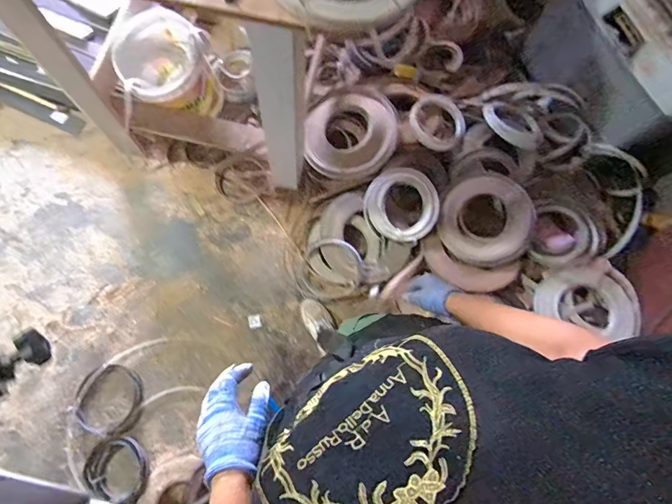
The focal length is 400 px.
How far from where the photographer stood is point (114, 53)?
1315mm

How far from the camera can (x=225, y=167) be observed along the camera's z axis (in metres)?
1.515

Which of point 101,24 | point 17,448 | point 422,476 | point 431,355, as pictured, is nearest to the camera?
point 422,476

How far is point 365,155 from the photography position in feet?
4.781

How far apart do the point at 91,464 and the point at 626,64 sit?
2046 millimetres

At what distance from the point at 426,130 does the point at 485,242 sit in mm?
446

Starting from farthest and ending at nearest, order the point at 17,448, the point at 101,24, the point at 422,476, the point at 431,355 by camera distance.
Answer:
the point at 101,24
the point at 17,448
the point at 431,355
the point at 422,476

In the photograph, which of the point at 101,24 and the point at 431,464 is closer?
the point at 431,464

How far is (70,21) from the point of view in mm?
1499

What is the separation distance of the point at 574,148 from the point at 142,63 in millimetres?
1566

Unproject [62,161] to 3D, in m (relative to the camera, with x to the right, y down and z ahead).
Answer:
(-1.107, -0.366, 1.530)

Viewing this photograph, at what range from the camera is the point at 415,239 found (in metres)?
1.441

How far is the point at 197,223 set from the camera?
4.904 ft

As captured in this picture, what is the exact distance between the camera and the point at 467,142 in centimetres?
146.4

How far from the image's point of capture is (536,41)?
141.1cm

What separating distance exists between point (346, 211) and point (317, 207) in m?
0.106

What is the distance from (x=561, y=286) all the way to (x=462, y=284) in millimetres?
314

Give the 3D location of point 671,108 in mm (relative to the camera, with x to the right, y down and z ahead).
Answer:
(930, -401, 1216)

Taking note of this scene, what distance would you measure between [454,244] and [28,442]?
166.0 cm

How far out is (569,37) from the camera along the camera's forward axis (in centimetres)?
130.9

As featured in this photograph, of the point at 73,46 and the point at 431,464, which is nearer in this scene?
the point at 431,464

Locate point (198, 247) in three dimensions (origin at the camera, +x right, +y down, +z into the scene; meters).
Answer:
(-0.525, -0.018, 1.486)
